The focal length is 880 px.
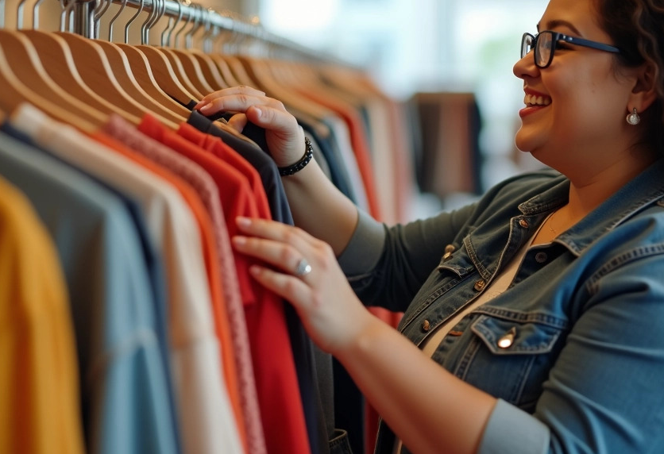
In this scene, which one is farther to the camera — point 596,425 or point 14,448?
point 596,425

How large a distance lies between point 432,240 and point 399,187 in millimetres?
1907

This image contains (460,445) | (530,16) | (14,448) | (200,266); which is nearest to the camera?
(14,448)

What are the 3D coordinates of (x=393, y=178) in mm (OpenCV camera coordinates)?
(260, -206, 3690)

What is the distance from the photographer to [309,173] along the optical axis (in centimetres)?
174

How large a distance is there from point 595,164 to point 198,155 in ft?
2.40

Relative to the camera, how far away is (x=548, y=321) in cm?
137

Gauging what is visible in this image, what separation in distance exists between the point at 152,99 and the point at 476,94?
4292mm

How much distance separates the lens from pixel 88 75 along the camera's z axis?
4.42ft

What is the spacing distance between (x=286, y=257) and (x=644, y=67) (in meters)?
0.74

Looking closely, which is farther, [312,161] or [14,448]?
[312,161]

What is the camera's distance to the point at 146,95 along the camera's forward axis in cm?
140

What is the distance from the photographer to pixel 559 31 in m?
1.52

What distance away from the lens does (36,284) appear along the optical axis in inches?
31.6

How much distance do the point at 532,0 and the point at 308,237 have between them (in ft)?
43.6

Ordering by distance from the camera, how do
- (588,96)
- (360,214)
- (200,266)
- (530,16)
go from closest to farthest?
1. (200,266)
2. (588,96)
3. (360,214)
4. (530,16)

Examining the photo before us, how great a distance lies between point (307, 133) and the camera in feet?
6.33

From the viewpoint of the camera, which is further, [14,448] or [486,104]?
[486,104]

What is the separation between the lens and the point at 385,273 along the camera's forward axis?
1.94 meters

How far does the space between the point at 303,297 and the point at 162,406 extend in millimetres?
342

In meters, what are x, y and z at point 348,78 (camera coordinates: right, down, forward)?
(0.07, -0.68, 3.98)

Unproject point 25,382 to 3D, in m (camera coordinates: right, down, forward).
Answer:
(-0.27, 0.14, 0.81)

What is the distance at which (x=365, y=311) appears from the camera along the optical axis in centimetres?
127
